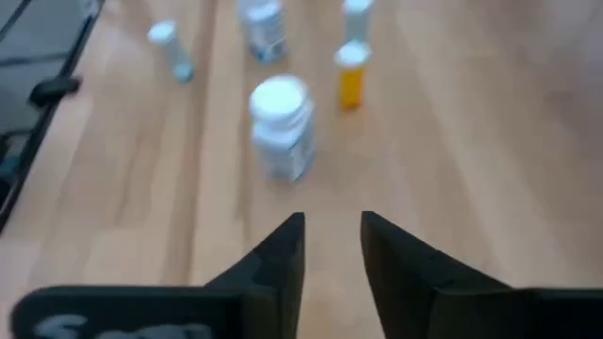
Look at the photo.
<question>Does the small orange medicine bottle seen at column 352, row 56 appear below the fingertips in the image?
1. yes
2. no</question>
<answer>2. no</answer>
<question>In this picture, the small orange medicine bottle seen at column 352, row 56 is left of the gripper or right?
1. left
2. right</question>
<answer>2. right</answer>
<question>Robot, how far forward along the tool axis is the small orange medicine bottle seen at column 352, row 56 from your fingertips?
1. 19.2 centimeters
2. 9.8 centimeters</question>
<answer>1. 19.2 centimeters</answer>
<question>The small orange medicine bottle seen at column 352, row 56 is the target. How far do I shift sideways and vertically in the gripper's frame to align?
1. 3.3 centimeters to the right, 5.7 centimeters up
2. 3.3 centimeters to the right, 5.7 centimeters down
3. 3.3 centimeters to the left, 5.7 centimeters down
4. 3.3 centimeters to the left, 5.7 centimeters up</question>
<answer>1. 3.3 centimeters to the right, 5.7 centimeters up</answer>
